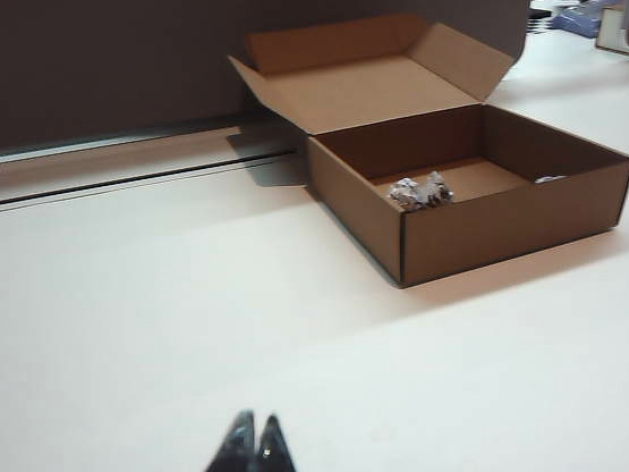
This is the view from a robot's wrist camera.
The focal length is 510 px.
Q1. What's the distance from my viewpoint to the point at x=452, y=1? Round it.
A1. About 73 cm

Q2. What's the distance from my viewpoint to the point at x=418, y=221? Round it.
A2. About 36 cm

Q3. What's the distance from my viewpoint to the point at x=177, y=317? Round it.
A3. About 37 cm

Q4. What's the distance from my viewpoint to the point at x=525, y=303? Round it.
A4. About 36 cm

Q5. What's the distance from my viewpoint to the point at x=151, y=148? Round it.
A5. About 67 cm

